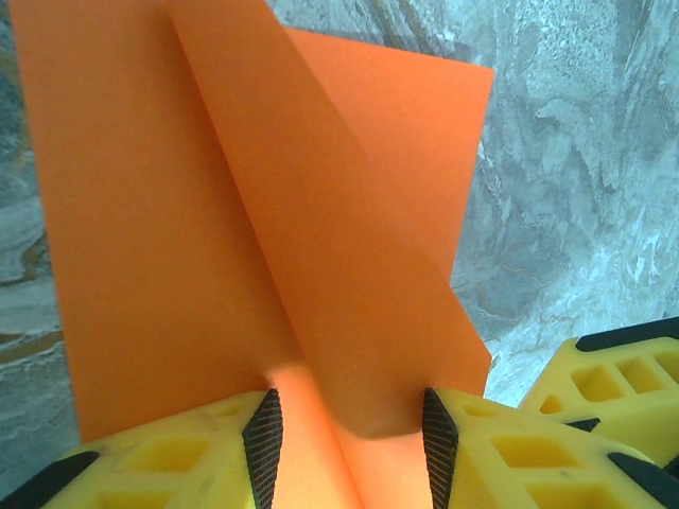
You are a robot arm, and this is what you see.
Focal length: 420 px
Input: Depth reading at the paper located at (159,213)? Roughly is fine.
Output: Roughly 65 mm from the viewpoint.
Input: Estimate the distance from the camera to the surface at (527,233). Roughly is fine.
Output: Around 161 mm.
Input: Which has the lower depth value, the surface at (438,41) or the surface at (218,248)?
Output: The surface at (218,248), by the look of it.
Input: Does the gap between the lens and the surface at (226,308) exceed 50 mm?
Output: Yes
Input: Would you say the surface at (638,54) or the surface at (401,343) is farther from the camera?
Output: The surface at (638,54) sits farther back.
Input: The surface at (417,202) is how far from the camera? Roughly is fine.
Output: 105 mm or so.
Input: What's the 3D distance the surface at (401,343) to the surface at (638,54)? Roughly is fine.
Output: 192 mm
